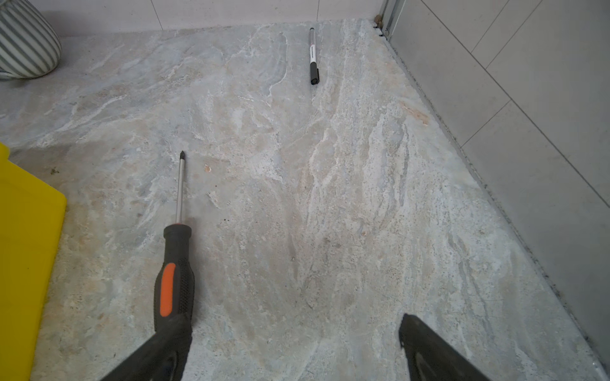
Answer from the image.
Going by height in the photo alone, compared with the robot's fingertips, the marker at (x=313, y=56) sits higher.
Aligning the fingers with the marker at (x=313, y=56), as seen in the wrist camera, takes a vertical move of 0.124 m up.
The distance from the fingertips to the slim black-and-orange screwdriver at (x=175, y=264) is 0.143 m.
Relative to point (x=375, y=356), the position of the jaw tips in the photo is higher.
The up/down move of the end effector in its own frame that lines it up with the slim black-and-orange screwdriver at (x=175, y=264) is 0.046 m down.
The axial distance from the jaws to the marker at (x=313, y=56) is 0.362 m.
